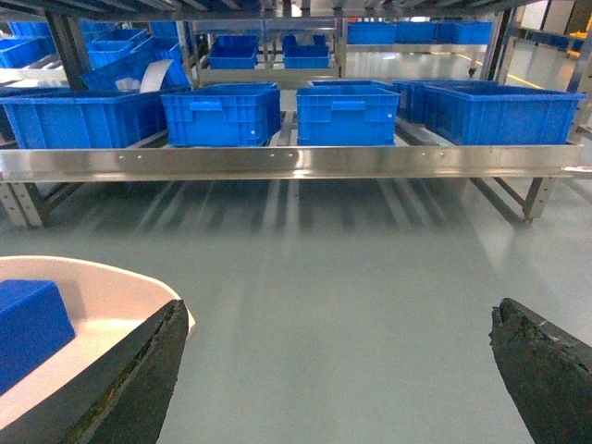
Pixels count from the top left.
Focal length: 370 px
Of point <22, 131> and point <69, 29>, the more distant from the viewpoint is point <69, 29>.
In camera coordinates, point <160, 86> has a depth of 5.1 ft.
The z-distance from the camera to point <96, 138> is 3.7 ft.
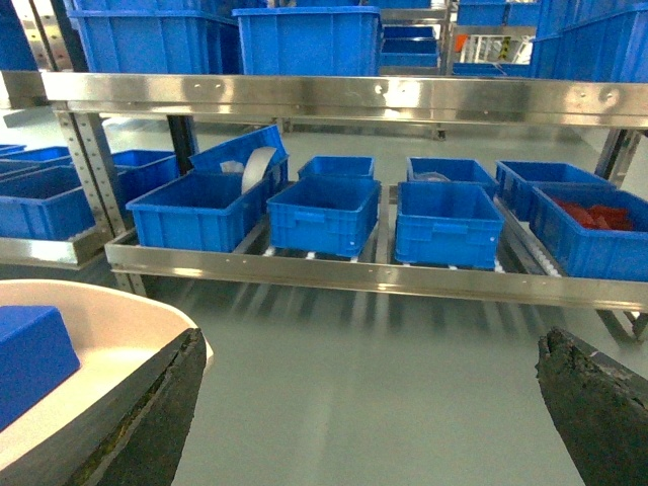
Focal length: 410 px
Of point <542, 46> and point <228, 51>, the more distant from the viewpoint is point <542, 46>.
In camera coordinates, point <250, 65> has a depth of 3.3 ft.
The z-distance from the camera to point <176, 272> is 4.5 ft.
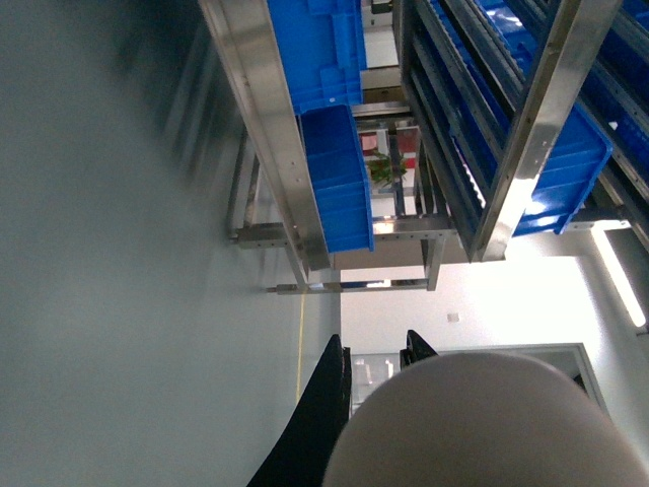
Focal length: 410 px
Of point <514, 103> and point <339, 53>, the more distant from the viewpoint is point <514, 103>.
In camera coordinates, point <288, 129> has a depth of 2.7 ft.
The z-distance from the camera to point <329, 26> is 2.4 ft.
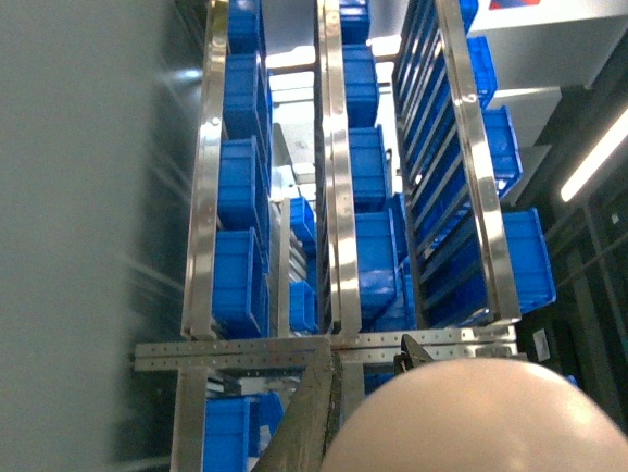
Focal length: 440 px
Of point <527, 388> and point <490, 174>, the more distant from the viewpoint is point <490, 174>.
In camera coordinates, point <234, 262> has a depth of 5.6 ft.
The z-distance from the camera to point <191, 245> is 5.6 ft.
